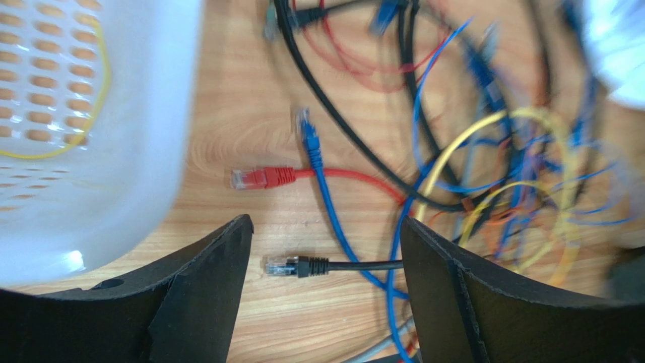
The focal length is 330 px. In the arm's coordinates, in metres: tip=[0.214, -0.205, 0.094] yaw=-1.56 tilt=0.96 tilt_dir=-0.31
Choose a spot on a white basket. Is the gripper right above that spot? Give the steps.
White basket: at (68, 225)
Spot straight below the gripper: (273, 212)
Gap right in the image ≈ -0.093 m
Gap up in the image ≈ 0.005 m (measured parallel to the ground, though from here the point appears below the landing spot)
Image right, in the arm's axes = (cos(yaw), sin(yaw)) = (cos(-1.56), sin(-1.56)) = (0.011, -1.000)
Image up, in the arm's axes = (-sin(yaw), cos(yaw)) = (1.000, 0.011)
Move = gap right * image right + gap up * image up = -0.093 * (0.011, -1.000) + 0.005 * (1.000, 0.011) = (0.004, 0.093) m
Target = tip + move = (0.214, -0.205) + (0.004, 0.093) = (0.218, -0.112) m
Distance to move = sqrt(0.004^2 + 0.093^2) = 0.093 m
Lined up (within 0.02 m)? 0.093 >= 0.02, so no
